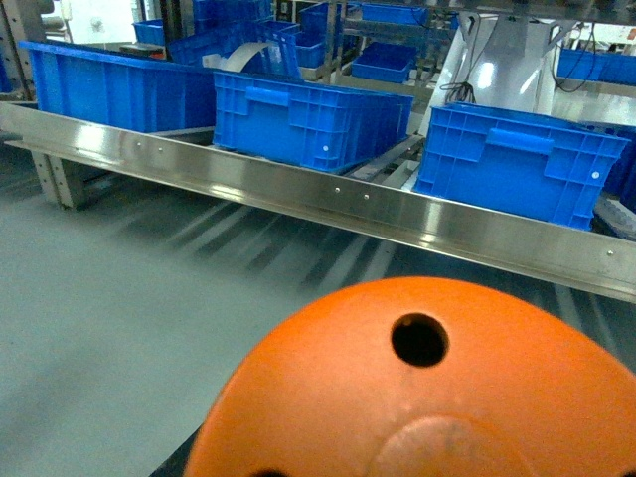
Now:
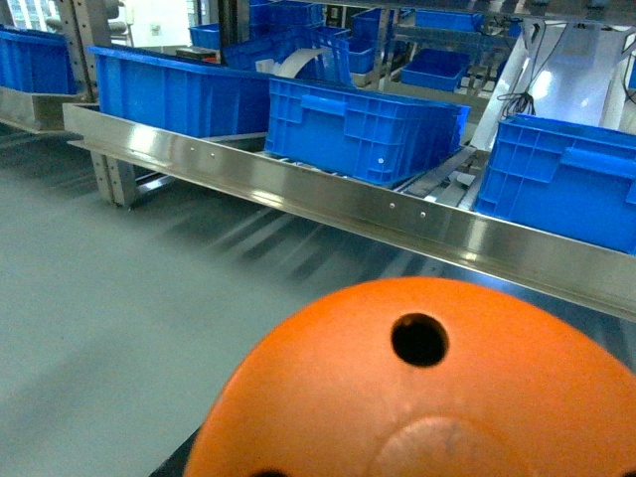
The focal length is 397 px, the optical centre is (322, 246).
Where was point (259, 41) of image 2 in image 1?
[204, 35]
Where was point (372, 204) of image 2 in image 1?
[318, 189]
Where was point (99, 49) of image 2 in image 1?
[33, 44]
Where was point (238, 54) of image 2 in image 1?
[183, 49]
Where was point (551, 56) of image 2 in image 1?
[486, 47]
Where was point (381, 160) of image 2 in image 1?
[325, 148]
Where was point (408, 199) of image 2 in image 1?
[352, 183]
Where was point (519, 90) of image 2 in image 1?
[459, 80]
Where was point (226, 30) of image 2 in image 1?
[169, 25]
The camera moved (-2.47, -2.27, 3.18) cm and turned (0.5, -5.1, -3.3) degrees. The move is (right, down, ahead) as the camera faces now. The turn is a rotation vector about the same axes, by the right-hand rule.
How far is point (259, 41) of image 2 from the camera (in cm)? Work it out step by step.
Same point in image 1: (204, 35)
Lens distortion: small
Corrected for the turn = (204, 35) rotated by (-0.5, 5.1, 3.3) degrees = (254, 38)
Parallax in x = 254 - 259 = -5 px, too small to triangulate
Estimated depth ~ 127.6 cm
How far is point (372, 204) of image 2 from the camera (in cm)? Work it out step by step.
Same point in image 1: (318, 189)
Lens distortion: small
Corrected for the turn = (318, 189) rotated by (-0.5, 5.1, 3.3) degrees = (357, 193)
Parallax in x = 357 - 372 = -15 px
Pixels from centre = 357 - 322 = 35 px
Depth = (focal length * move right - pixels from centre * move ahead) / parallax = (397 * (-2.47) - 35 * 3.18) / (-15) = (-980.59 - 111.3) / (-15) = -1091.89 / (-15) = 72.8 cm
